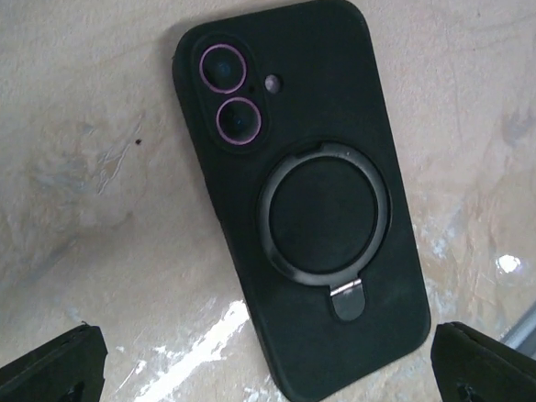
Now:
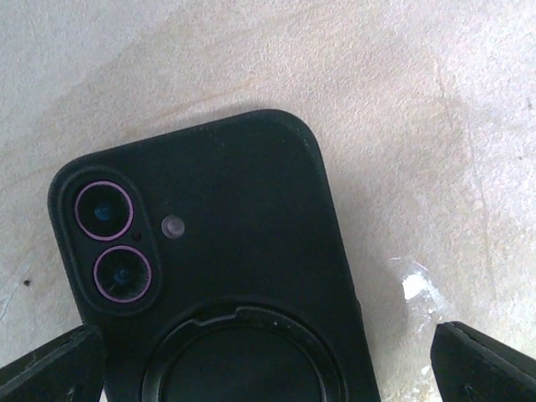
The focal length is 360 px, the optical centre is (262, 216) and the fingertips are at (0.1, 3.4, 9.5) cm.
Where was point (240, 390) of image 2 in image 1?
[324, 207]
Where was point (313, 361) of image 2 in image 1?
[371, 182]
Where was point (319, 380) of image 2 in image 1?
[376, 196]
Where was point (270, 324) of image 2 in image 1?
[343, 155]
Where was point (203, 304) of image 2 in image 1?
[298, 142]
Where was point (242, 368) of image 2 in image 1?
[326, 190]
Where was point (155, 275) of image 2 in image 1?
[265, 121]
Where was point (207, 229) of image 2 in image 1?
[299, 85]
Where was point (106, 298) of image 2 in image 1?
[225, 141]
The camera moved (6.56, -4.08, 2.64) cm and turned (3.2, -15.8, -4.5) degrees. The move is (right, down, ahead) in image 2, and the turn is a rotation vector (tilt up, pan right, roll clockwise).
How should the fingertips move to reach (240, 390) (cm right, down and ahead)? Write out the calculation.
Same point in image 1: (324, 207)
Lens distortion: small
Without the rotation = (324, 207) rotated by (-3.2, 15.8, 4.5) degrees = (434, 237)
Parallax in x = 434 - 240 = 194 px
Pixels from centre = 434 - 262 = 172 px
Depth = (focal length * move right - pixels from centre * move ahead) / parallax = (360 * 6.56 - 172 * 2.64) / 194 = (2361.6 - 454.08) / 194 = 1907.52 / 194 = 9.8 cm
Right of the camera = (x - centre x) * depth / focal length = (240 - 262) * 9.8 / 360 = -0.6 cm
Down from the camera = (y - centre y) * depth / focal length = (390 - 216) * 9.8 / 360 = 4.7 cm
Offset = (right, down, depth) - fingertips = (-0.6, 4.7, 9.8) - (0.1, 3.4, 9.5) = (-0.7, 1.3, 0.3) cm
Is that point where the fingertips would close? maybe
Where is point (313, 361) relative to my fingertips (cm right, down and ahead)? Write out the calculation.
Same point in image 1: (371, 182)
Lens distortion: small
Without the rotation = (371, 182) rotated by (-3.2, 15.8, 4.5) degrees = (494, 213)
Parallax in x = 494 - 313 = 181 px
Pixels from centre = 494 - 262 = 232 px
Depth = (focal length * move right - pixels from centre * move ahead) / parallax = (360 * 6.56 - 232 * 2.64) / 181 = (2361.6 - 612.48) / 181 = 1749.12 / 181 = 9.7 cm
Right of the camera = (x - centre x) * depth / focal length = (313 - 262) * 9.7 / 360 = 1.4 cm
Down from the camera = (y - centre y) * depth / focal length = (361 - 216) * 9.7 / 360 = 3.9 cm
Offset = (right, down, depth) - fingertips = (1.4, 3.9, 9.7) - (0.1, 3.4, 9.5) = (1.3, 0.5, 0.2) cm
Is that point where the fingertips would close? yes
